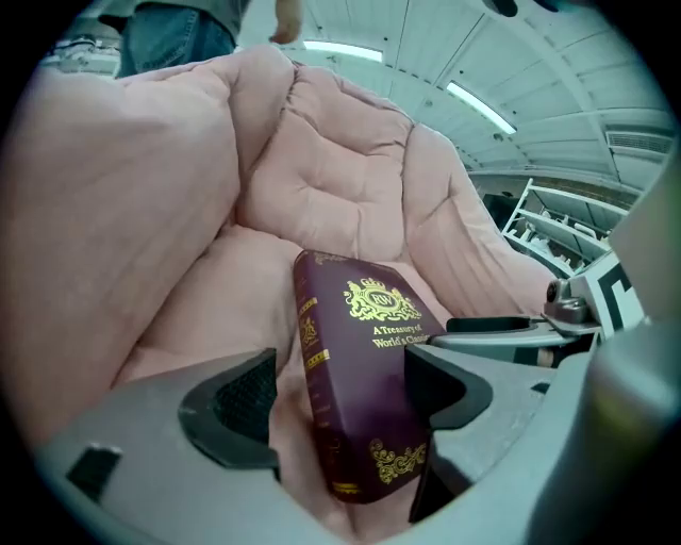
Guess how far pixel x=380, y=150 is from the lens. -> 0.377 meters.
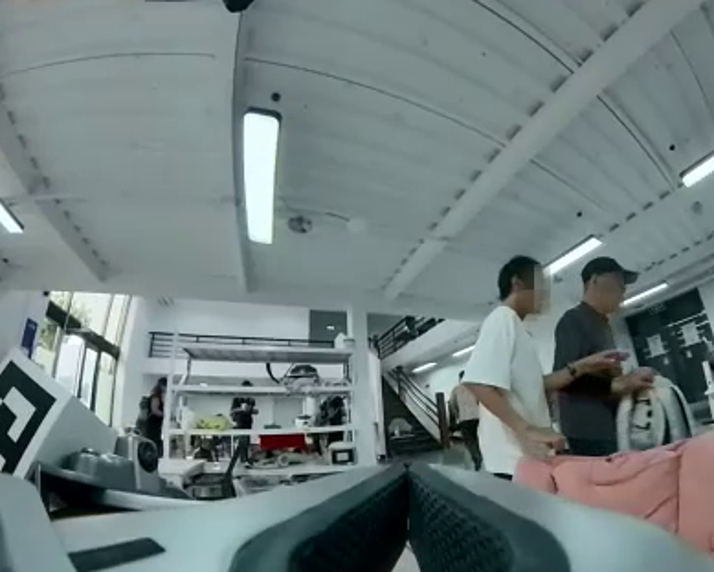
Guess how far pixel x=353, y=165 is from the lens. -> 2.232 meters.
